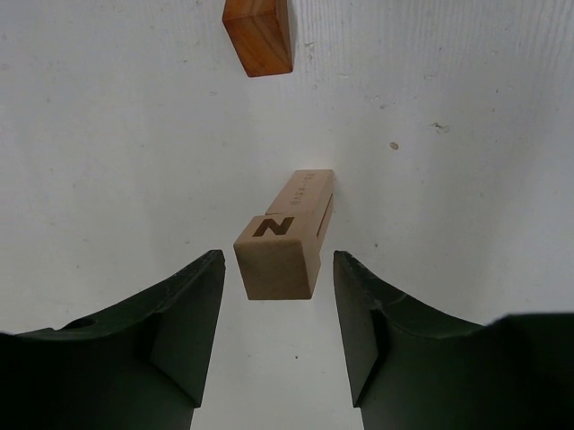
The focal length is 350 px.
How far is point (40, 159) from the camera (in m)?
0.28
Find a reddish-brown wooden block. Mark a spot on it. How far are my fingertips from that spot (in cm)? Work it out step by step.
Where the fingertips would meet: at (275, 258), depth ≈ 14.9 cm
Reddish-brown wooden block: at (256, 24), depth ≈ 18.3 cm
Forward = object depth - fingertip depth = 18.3 - 14.9 = 3.4 cm
Right of the fingertips ≈ -1.2 cm
Down from the fingertips ≈ -11.9 cm
Straight-line distance = √(forward² + right² + down²) = √(3.4² + (-1.2)² + (-11.9)²) = 12.4 cm
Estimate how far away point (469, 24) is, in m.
0.18
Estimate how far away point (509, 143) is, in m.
0.20
